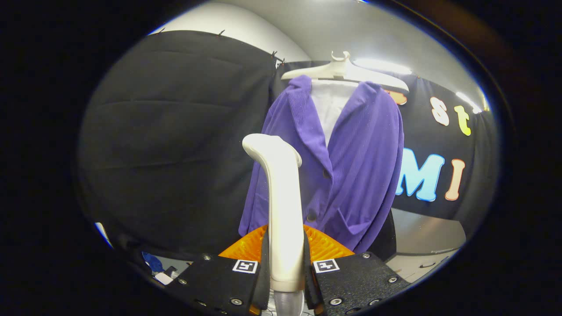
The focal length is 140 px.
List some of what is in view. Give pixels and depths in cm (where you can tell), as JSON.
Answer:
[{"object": "white garment steamer", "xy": [281, 193], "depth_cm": 12.4}, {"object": "cream hanger", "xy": [347, 70]}, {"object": "white shirt", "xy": [330, 105], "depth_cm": 30.9}, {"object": "purple cardigan", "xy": [351, 166], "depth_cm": 27.0}]

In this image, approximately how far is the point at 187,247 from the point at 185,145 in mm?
855

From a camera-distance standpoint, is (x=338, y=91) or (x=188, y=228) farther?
(x=188, y=228)

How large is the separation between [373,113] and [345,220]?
27.1 cm

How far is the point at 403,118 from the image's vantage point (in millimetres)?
594

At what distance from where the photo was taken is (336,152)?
0.29 meters

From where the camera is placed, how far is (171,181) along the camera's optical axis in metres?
0.60

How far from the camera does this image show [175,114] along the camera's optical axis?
0.52 meters

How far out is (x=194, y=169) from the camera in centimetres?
70.3

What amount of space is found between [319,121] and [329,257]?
0.30m

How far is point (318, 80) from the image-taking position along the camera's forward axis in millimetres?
324

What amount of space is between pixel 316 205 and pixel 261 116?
37.05 inches

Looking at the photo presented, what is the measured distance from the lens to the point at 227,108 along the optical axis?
78.2 centimetres

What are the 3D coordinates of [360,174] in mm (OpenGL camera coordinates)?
(154, -24, -267)

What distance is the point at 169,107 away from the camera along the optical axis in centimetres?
48.3

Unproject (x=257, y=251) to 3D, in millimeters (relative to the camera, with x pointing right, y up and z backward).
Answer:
(-20, -70, -81)

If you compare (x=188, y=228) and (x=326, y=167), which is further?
(x=188, y=228)

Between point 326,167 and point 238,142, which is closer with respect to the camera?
point 326,167
